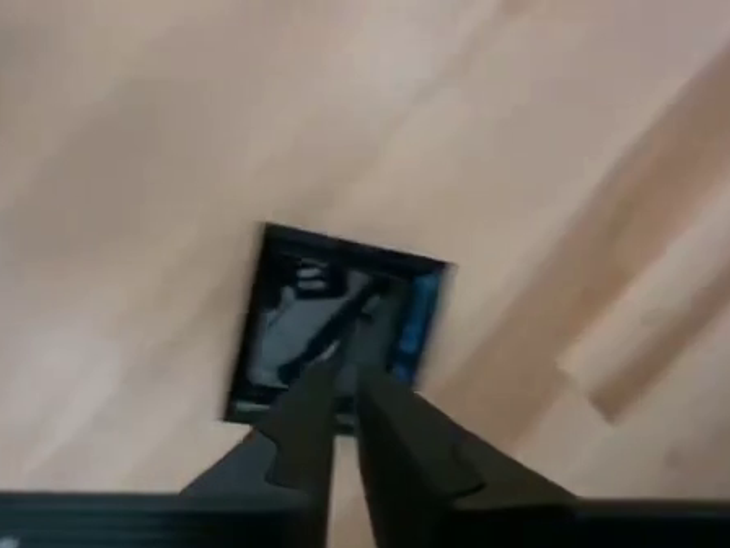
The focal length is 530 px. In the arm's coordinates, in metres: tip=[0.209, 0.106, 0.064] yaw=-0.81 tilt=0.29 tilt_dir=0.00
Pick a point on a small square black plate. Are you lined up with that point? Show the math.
Small square black plate: at (300, 310)
Spot straight below the gripper: (294, 328)
Error right in the image ~ 0.001 m
Error up in the image ~ 0.006 m
Image right, in the arm's axes = (cos(yaw), sin(yaw)) = (cos(-0.81), sin(-0.81)) = (0.689, -0.724)
Image up, in the arm's axes = (-sin(yaw), cos(yaw)) = (0.724, 0.689)
Move = error right * image right + error up * image up = 0.001 * (0.689, -0.724) + 0.006 * (0.724, 0.689) = (0.005, 0.003) m
New position = tip + move = (0.209, 0.106) + (0.005, 0.003) = (0.214, 0.109) m
Distance to move = sqrt(0.005**2 + 0.003**2) = 0.006 m
Lined up (within 0.02 m)? 0.006 < 0.02, so yes
